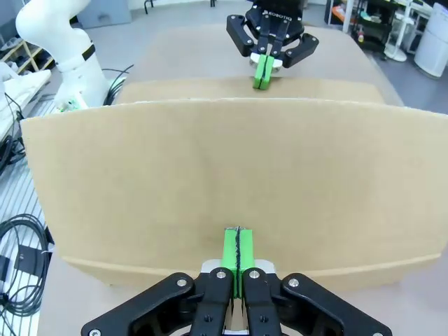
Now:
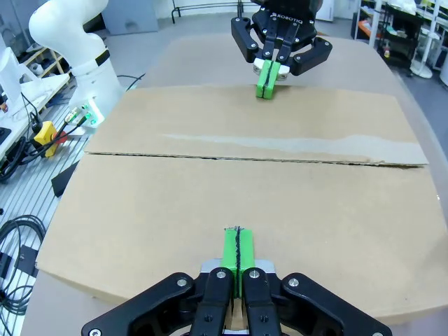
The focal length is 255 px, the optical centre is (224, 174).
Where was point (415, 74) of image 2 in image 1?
[389, 58]
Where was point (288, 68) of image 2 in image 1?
[280, 62]
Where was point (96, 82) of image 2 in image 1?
[82, 77]
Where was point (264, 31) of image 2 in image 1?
[258, 28]
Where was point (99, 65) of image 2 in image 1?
[85, 60]
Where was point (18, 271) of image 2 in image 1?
[18, 271]
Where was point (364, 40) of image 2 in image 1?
[338, 26]
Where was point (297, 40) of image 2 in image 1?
[287, 36]
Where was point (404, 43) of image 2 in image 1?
[378, 28]
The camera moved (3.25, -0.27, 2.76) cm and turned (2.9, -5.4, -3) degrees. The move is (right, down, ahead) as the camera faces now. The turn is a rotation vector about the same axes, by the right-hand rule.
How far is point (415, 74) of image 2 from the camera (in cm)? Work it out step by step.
Match in image 1: (389, 58)
Lens distortion: too large to triangulate
Estimated depth ≈ 207.7 cm
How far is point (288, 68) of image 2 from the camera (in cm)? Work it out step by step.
Match in image 1: (280, 62)
Lens distortion: too large to triangulate
Estimated depth ≈ 25.5 cm
